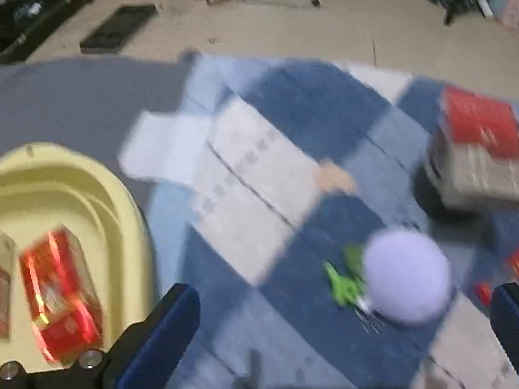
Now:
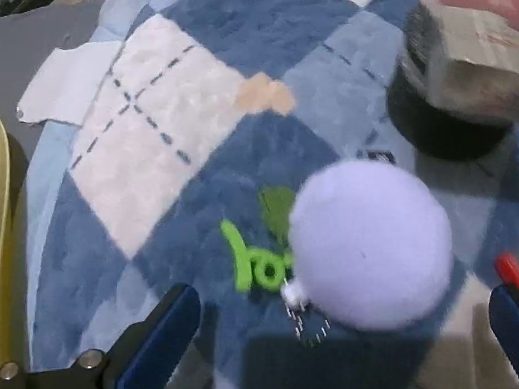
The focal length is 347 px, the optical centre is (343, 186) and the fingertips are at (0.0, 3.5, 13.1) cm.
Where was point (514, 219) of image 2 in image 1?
[489, 260]
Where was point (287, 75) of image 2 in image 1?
[347, 164]
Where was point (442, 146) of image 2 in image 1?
[446, 217]
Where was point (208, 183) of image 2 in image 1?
[303, 238]
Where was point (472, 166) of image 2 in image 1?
[463, 227]
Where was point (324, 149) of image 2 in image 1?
[376, 219]
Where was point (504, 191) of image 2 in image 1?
[483, 242]
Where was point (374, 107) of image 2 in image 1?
[404, 188]
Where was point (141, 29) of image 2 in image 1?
[229, 112]
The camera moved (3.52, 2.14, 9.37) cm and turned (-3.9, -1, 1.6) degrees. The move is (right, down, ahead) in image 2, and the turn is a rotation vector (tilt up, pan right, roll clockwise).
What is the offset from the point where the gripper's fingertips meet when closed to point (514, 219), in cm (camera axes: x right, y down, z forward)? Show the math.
Same point in image 1: (489, 260)
Lens distortion: too large to triangulate
Depth by eye ≈ 14.4 cm
Right of the camera ≈ 7.8 cm
Down from the camera ≈ 1.5 cm
Offset = (right, down, depth) − fingertips = (7.8, 1.5, 14.4) − (0.0, 3.5, 13.1) = (7.8, -2.0, 1.3) cm
Between the fingers? no
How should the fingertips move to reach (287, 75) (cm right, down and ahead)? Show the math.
Same point in image 1: (347, 164)
Lens distortion: small
With the camera's turn undone = (347, 164) rotated by (3.9, 1, -1.6) degrees = (352, 140)
Disparity in x = 352 − 287 = 65 px
Pixels from centre = 352 − 343 = 9 px
Depth = (focal length × move right − pixels from centre × move ahead) ÷ disparity = (347 × 3.52 − 9 × 9.37) ÷ 65 = (1221.44 − 84.33) ÷ 65 = 1137.11 ÷ 65 = 17.5 cm
Right of the camera ≈ -2.9 cm
Down from the camera ≈ -5.9 cm
Offset = (right, down, depth) − fingertips = (-2.9, -5.9, 17.5) − (0.0, 3.5, 13.1) = (-2.9, -9.4, 4.4) cm
Between the fingers? no
